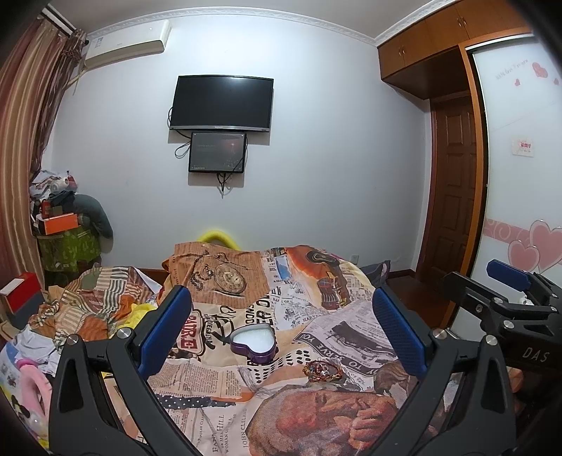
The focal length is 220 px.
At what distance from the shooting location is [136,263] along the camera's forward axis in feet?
4.742

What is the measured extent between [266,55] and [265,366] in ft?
6.301

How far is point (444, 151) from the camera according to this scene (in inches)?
63.08

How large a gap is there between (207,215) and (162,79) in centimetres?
117.6

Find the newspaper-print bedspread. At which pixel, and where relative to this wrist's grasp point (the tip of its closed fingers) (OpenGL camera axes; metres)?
[316,333], offset (0.075, -0.196, -0.285)

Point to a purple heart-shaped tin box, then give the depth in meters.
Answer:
(253, 342), 0.405 meters

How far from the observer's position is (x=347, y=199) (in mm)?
1745

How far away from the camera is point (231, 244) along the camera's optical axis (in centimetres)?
156.9

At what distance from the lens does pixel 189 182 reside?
1.436m

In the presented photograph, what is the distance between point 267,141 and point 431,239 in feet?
6.024

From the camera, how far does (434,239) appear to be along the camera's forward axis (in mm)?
1783

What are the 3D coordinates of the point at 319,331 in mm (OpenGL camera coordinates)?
(83, -231, -427)

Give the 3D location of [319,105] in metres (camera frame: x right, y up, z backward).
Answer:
(0.301, 0.967, -1.522)

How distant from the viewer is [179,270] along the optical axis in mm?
692

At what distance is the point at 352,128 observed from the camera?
63.96 inches

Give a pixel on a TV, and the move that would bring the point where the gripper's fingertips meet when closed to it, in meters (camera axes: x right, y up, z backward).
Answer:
[221,104], offset (-0.418, 0.889, -1.169)

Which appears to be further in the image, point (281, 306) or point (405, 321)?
point (281, 306)

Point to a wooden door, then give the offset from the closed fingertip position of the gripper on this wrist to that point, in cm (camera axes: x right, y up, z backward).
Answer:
[453, 196], offset (161.3, 30.6, -140.6)

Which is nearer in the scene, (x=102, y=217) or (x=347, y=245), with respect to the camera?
(x=102, y=217)

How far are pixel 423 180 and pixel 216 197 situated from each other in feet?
6.724

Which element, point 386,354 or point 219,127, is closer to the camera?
point 386,354
